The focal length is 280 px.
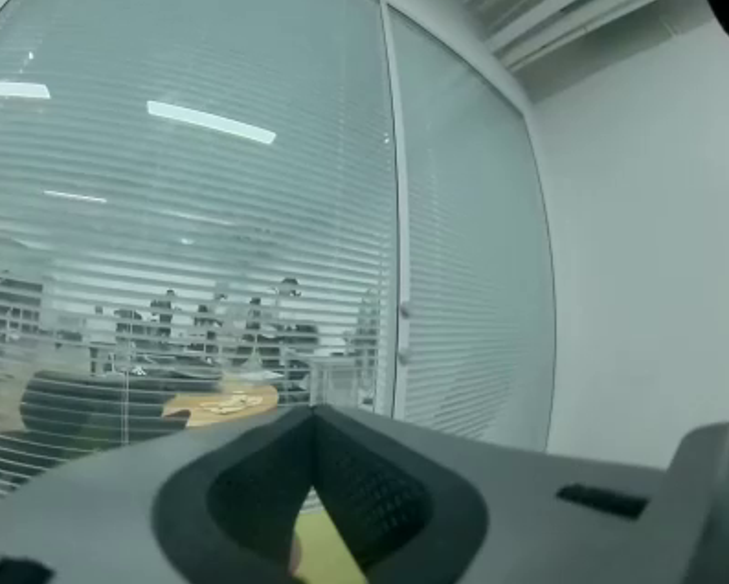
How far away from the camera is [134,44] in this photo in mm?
301

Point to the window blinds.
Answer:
(177, 226)

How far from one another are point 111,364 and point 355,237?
51.0cm

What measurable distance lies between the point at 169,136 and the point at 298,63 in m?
0.374

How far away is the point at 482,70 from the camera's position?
1094 mm

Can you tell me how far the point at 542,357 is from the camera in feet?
3.688

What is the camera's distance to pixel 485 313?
0.852 metres

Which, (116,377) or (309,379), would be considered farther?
(309,379)

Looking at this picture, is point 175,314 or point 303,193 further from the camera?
point 303,193

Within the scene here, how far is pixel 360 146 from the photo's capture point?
61.2cm

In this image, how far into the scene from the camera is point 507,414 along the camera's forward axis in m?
0.931

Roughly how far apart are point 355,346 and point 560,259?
1.228 metres

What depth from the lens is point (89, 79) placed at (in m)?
0.257

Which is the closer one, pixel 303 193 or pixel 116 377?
pixel 116 377

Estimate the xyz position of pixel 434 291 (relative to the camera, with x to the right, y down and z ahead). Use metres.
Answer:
(0.177, -0.002, 0.709)

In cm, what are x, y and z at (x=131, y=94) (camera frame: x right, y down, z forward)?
(-40.2, -35.7, 31.2)

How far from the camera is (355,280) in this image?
0.577m
